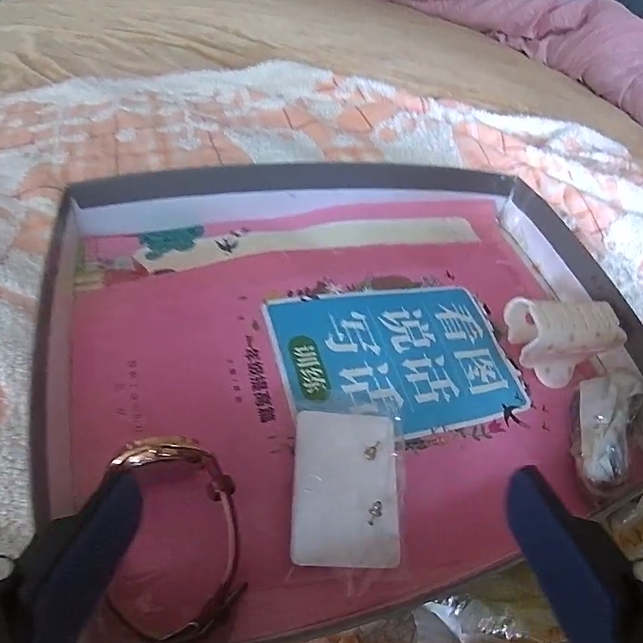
| width of the earring card in scene | 0.041 m |
| lens-to-tray distance | 0.165 m |
